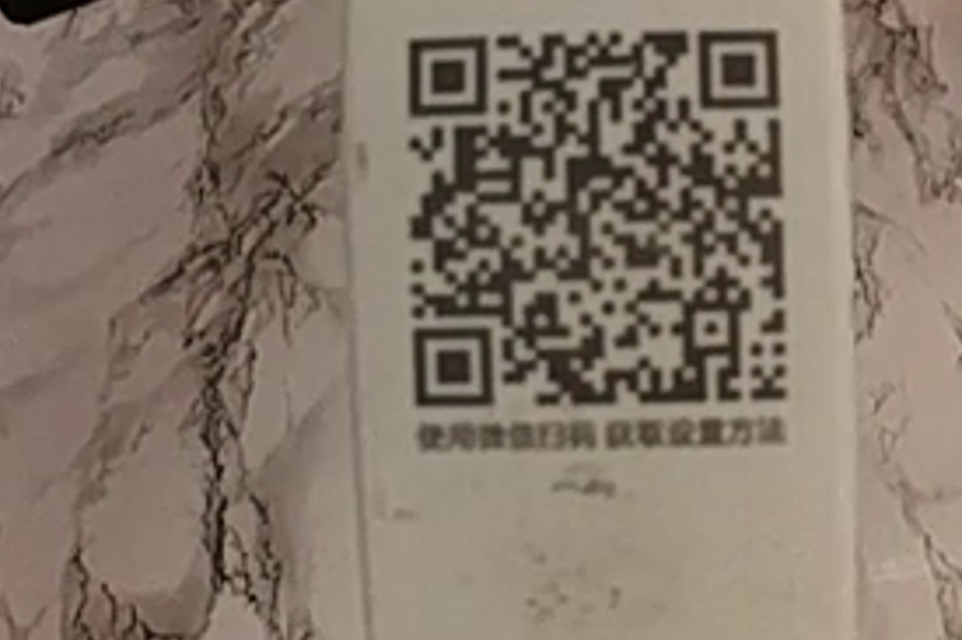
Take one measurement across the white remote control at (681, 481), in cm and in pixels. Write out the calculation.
Physical size ≈ 3.4 cm
Edge pixels: (363, 487), (853, 479)
Size in the image = sqrt((853 - 363)^2 + (487 - 479)^2) = 490 px
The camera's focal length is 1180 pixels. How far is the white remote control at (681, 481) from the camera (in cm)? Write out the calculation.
Distance from the camera = focal length * physical size / size in the image = 1180 * 3.4 / 490 = 8.2 cm
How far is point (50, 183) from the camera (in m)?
0.463
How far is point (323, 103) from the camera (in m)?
0.494
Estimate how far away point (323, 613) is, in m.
0.338
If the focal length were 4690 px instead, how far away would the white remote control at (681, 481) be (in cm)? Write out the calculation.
Distance from the camera = focal length * physical size / size in the image = 4690 * 3.4 / 490 = 32.5 cm
